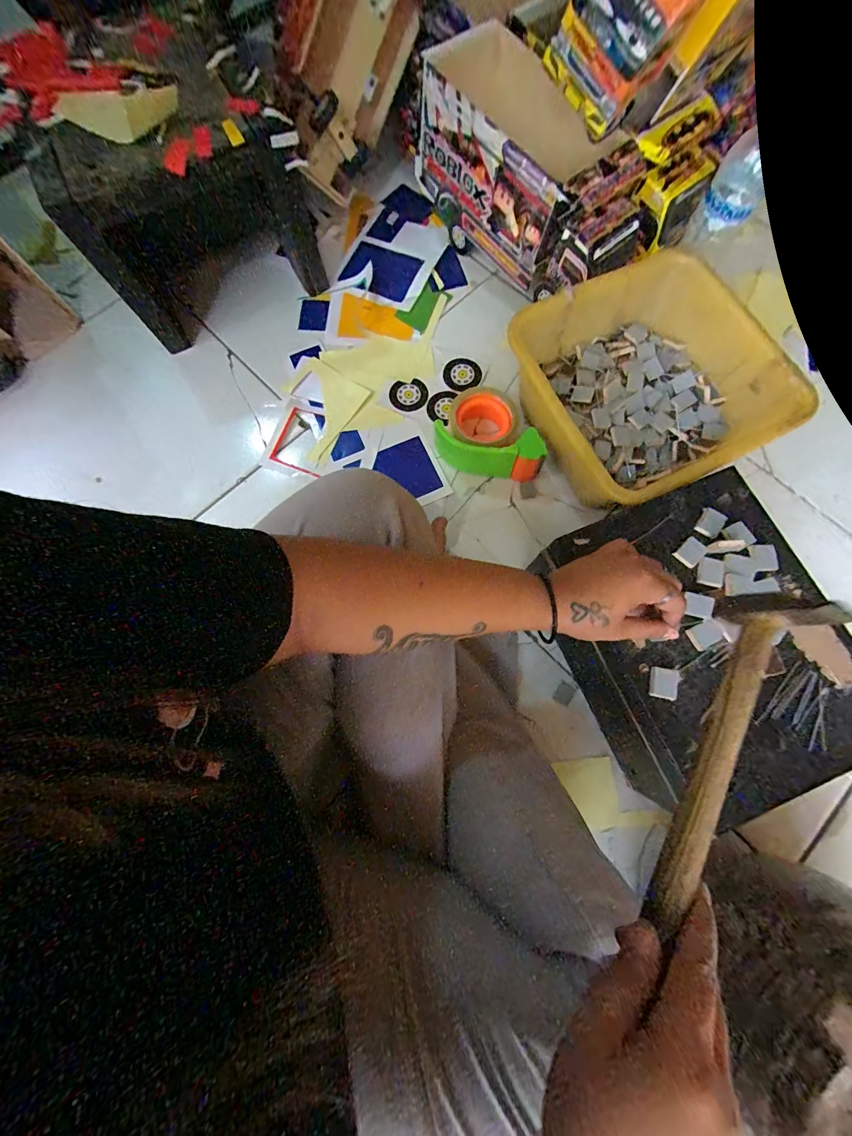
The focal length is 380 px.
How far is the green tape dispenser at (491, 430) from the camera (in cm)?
52.3
